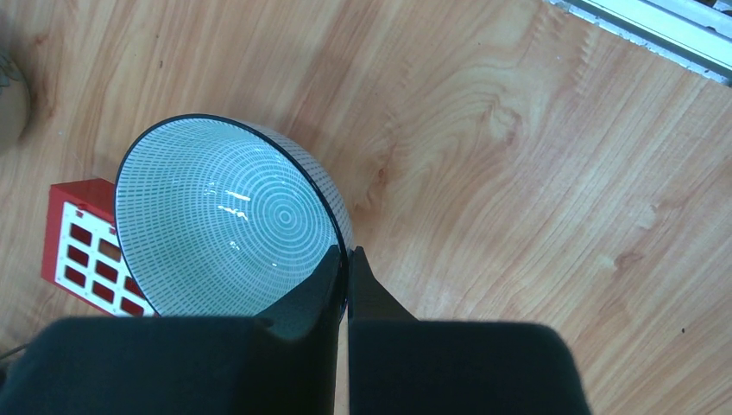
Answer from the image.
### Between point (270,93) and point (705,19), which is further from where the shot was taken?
It's point (270,93).

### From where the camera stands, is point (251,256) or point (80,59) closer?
The closer one is point (251,256).

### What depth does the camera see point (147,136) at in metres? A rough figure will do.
About 0.14 meters.

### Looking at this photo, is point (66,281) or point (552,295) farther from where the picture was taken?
That would be point (66,281).

